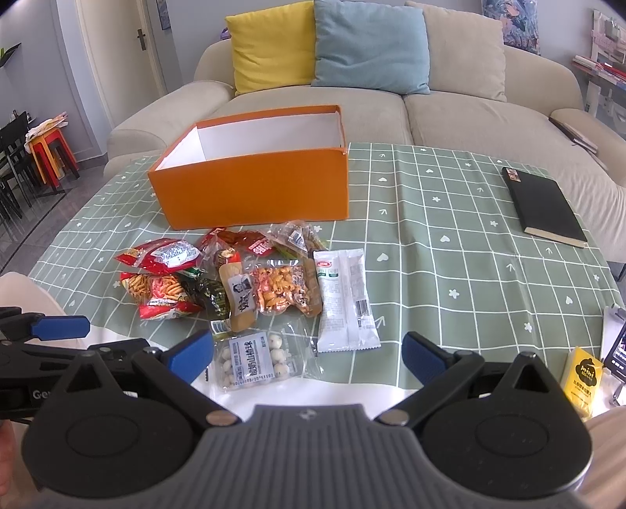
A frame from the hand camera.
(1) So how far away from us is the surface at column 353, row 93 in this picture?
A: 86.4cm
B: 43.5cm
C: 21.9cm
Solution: A
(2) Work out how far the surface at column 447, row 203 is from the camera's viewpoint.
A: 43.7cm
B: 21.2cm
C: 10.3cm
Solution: A
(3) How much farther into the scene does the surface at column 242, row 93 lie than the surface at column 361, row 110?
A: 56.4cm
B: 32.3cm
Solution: B
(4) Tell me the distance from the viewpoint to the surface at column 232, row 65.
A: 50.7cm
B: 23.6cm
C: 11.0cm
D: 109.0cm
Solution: D
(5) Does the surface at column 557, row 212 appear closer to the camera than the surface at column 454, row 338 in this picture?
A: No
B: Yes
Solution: A
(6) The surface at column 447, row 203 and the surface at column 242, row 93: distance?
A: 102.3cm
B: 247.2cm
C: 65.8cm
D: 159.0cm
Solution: A
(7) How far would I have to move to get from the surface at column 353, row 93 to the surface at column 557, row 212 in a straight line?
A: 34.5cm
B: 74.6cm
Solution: B
